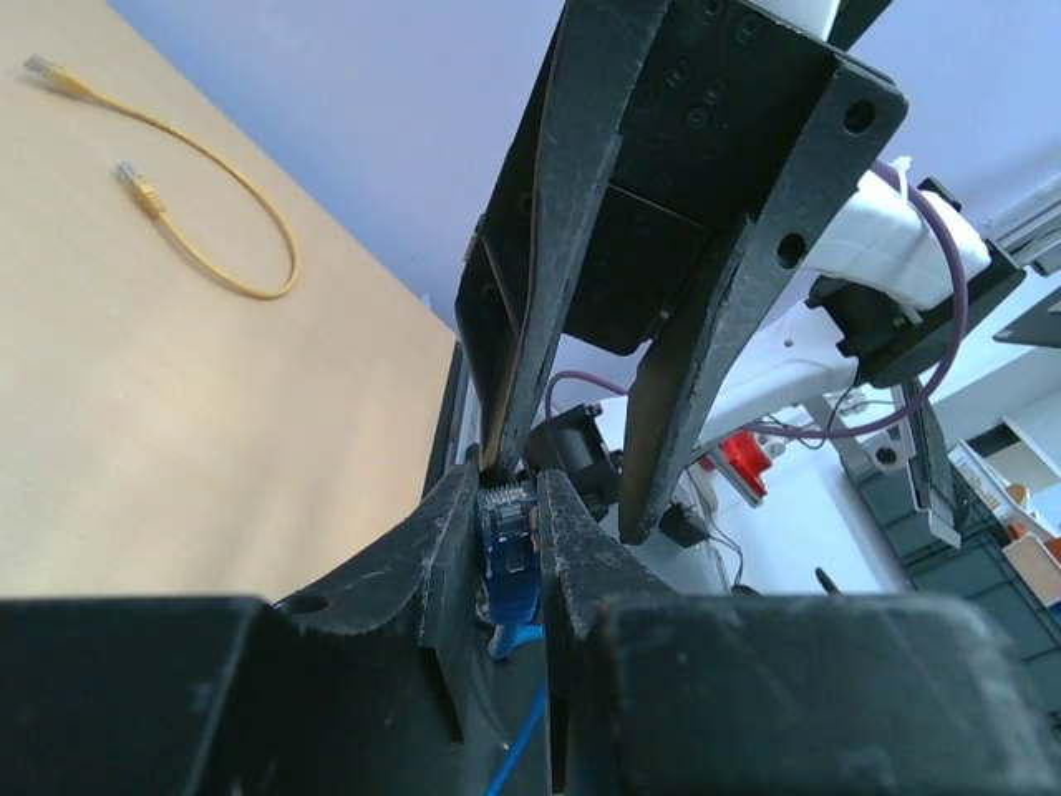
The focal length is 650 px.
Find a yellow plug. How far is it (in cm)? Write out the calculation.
Position in the image: (138, 186)
Edges: (118, 165), (161, 213)
Size in pixels = √((161 − 118)² + (213 − 165)²) = 64 px
Actual size ≈ 4.7 cm
Depth = focal length × actual size ÷ size in pixels = 650 × 4.7 ÷ 64 = 47.7 cm
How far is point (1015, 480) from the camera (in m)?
2.34
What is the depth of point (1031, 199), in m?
0.69
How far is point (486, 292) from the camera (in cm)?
19.3
